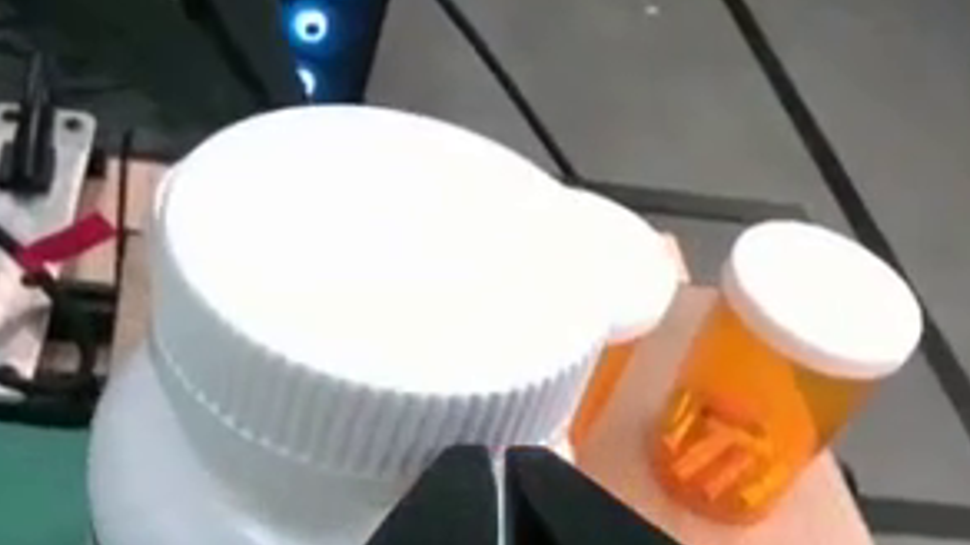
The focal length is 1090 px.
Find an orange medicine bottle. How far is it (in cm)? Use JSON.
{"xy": [808, 337], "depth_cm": 23.4}
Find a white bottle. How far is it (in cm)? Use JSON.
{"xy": [380, 310], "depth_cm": 10.4}
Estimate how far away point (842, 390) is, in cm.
24.1
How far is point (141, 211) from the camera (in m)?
0.527
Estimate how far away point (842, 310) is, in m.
0.241
